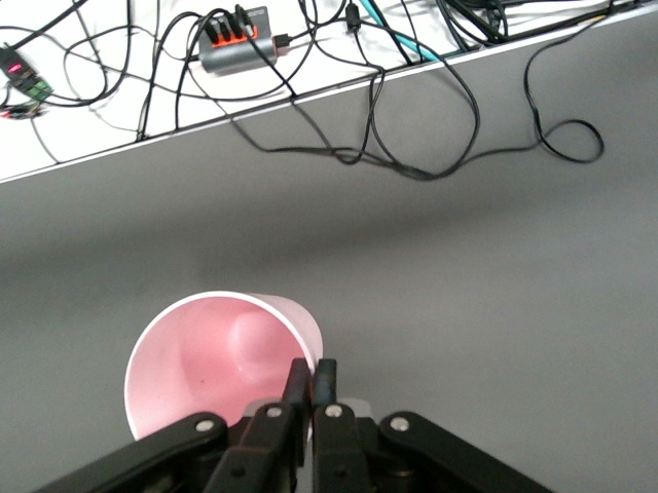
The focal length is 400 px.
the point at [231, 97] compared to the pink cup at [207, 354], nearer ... The pink cup at [207, 354]
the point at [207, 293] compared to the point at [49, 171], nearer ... The point at [207, 293]
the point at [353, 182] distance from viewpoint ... 48.9 cm
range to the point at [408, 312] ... 48.1 cm
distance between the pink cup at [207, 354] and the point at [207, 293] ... 5.6 cm
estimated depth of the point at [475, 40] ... 48.9 cm
